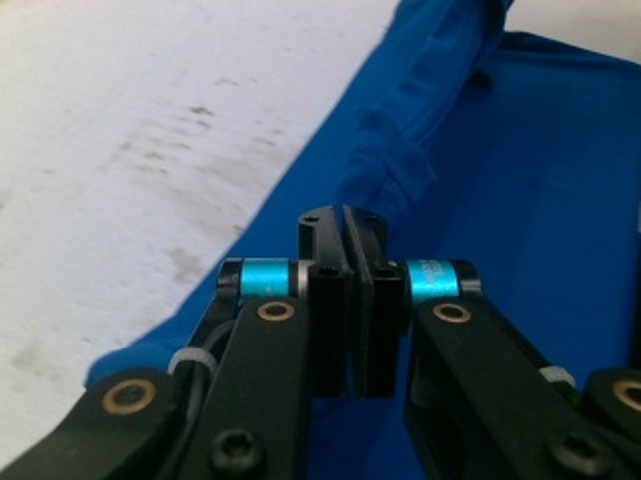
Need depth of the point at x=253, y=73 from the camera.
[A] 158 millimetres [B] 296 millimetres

B

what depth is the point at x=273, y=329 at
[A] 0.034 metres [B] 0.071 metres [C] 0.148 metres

B

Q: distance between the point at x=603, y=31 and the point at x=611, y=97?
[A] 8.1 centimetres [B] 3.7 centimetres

A

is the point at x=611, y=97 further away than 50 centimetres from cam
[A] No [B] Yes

A

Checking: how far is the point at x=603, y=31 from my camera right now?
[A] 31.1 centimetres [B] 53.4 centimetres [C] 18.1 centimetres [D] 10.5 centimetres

A

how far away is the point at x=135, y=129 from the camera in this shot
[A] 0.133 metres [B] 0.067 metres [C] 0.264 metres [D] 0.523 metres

C

